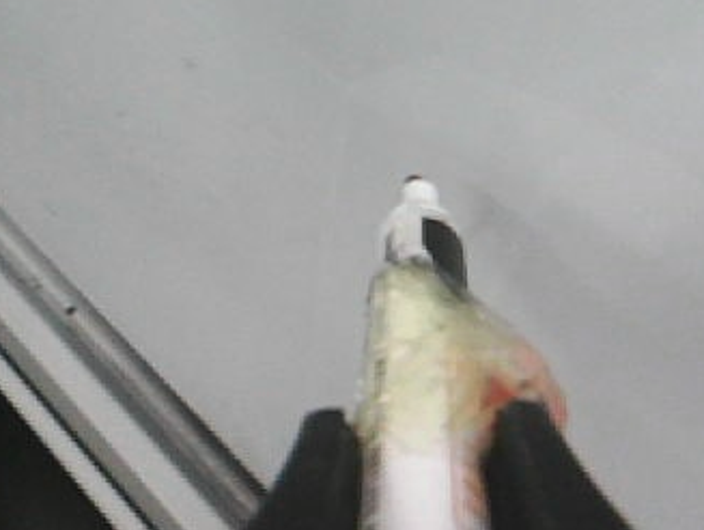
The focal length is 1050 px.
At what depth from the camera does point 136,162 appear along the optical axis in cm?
33.4

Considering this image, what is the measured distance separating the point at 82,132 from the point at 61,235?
5.7 centimetres

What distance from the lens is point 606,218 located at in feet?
0.67

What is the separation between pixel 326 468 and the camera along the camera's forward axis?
98mm

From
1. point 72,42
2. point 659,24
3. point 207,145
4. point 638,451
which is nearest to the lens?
point 659,24

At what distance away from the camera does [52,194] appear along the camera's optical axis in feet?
1.27

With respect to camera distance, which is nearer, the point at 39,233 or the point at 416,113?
the point at 416,113

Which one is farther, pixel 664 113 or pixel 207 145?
pixel 207 145

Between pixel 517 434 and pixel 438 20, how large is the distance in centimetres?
13.3

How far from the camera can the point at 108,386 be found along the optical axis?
1.409ft

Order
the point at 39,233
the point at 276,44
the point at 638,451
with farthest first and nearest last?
the point at 39,233, the point at 276,44, the point at 638,451

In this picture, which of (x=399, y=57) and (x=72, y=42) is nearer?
(x=399, y=57)

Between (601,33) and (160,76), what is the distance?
154 millimetres

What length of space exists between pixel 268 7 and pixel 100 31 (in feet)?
0.27

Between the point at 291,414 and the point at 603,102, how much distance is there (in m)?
0.16

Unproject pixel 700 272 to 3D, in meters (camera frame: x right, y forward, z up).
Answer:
(0.065, 0.193, -0.001)

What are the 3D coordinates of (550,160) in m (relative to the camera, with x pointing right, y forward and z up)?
(0.040, 0.210, 0.021)

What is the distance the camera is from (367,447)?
0.10m

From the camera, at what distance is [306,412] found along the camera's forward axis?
0.32 metres

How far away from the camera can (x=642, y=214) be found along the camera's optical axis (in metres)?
0.20

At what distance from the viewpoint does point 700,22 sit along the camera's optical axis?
0.17m

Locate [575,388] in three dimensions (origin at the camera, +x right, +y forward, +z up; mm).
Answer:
(49, 229, -27)

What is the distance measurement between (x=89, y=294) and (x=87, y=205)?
0.135 feet
